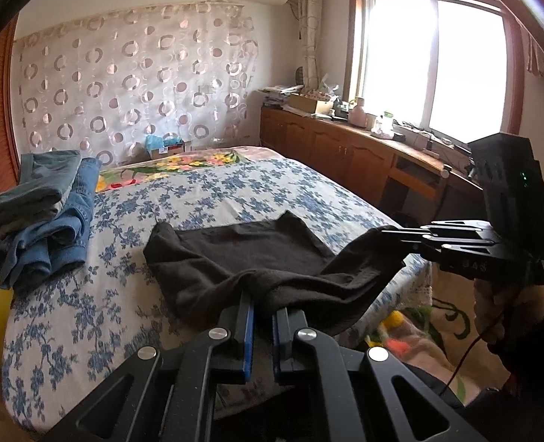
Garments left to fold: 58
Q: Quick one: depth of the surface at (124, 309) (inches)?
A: Around 8.0 in
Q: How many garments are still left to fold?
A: 58 garments
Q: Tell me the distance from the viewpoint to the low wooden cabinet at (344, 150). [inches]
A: Around 60.4 in
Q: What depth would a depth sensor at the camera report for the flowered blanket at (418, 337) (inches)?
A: Around 18.2 in
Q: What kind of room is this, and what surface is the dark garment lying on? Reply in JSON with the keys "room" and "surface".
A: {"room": "bedroom", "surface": "bed with a patterned sheet"}
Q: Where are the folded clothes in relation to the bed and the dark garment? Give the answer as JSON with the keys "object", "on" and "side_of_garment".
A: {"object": "folded clothes", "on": "bed", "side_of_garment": "left"}
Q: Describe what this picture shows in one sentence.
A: A black gripper holds part of a dark garment over a bed with a patterned sheet, with folded clothes on the left and a wooden cabinet by a bright window behind.
